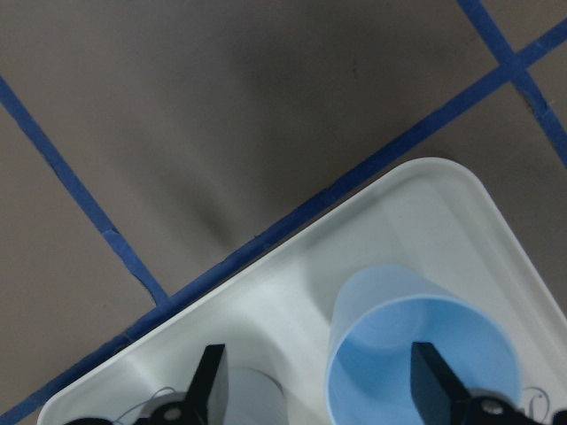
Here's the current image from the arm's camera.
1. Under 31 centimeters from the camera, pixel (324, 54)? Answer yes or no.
Yes.
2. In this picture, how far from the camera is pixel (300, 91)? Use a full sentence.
As far as I can tell, pixel (300, 91) is 23.2 centimeters from the camera.
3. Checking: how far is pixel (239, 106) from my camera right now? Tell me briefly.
The distance between the lens and pixel (239, 106) is 23.4 centimeters.
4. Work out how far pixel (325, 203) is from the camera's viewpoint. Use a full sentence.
In this image, the depth of pixel (325, 203) is roughly 24.0 centimeters.
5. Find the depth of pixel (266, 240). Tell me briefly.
Measured from the camera, pixel (266, 240) is 24.4 centimeters away.
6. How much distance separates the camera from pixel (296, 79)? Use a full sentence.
As far as I can tell, pixel (296, 79) is 23.1 centimeters from the camera.
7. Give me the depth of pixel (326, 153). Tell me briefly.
The z-distance from the camera to pixel (326, 153) is 23.6 centimeters.
